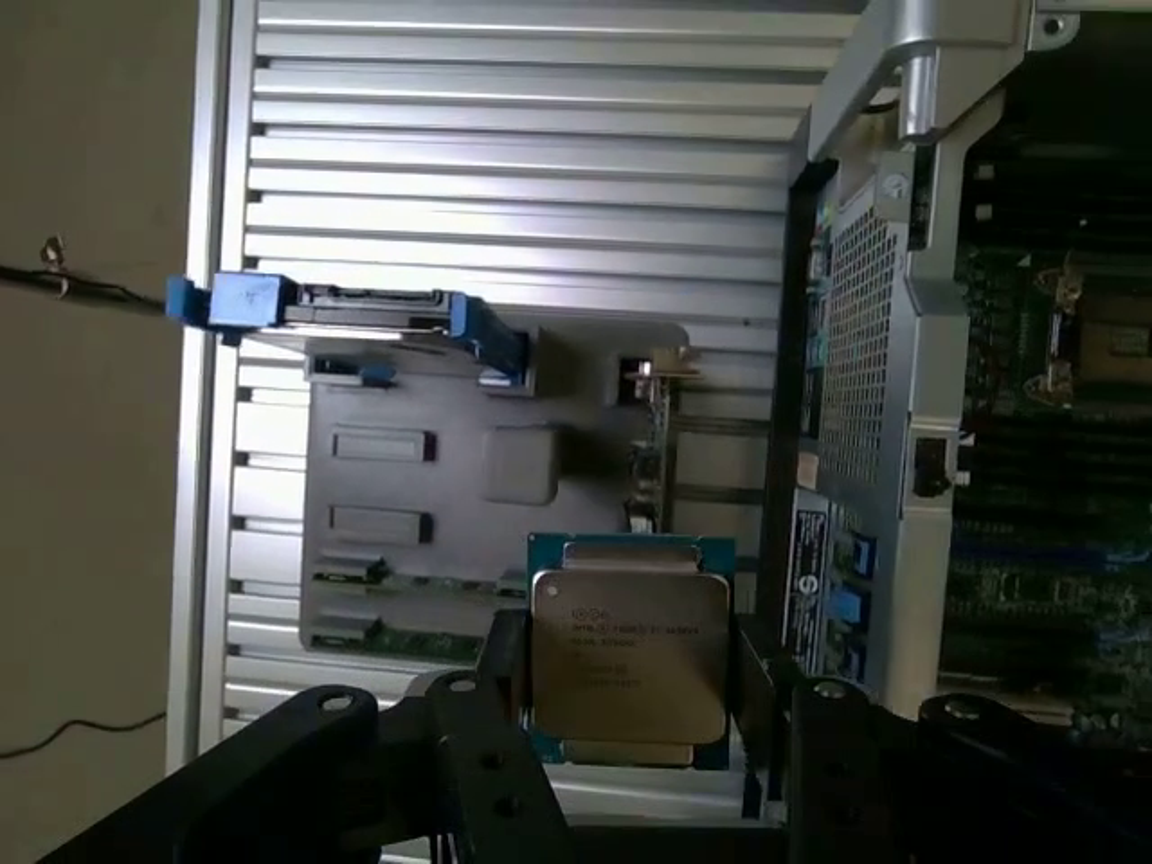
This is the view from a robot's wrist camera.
> Judging by the image, how wide do you think the small square silver-topped cpu near (x=630, y=643) is in millimeters? Just the number.
37
